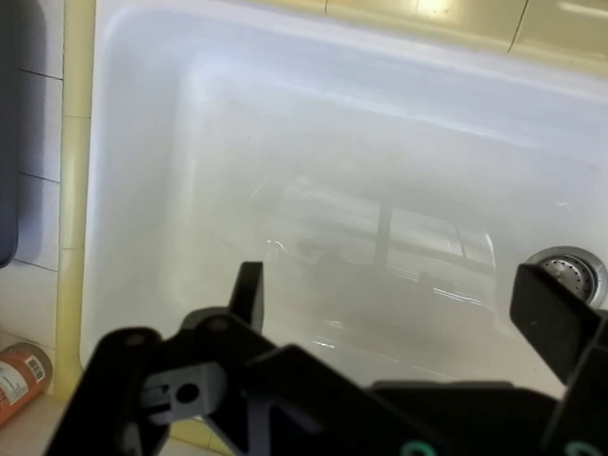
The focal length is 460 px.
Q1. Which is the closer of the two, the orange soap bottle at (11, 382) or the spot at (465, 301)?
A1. the orange soap bottle at (11, 382)

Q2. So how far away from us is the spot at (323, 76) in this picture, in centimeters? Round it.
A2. 60 cm

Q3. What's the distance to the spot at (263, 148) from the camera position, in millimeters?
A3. 643 mm

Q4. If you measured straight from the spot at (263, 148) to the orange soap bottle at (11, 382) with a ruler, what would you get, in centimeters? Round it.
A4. 42 cm

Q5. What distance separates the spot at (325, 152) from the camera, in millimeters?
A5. 628 mm

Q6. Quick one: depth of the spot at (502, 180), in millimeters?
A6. 596 mm

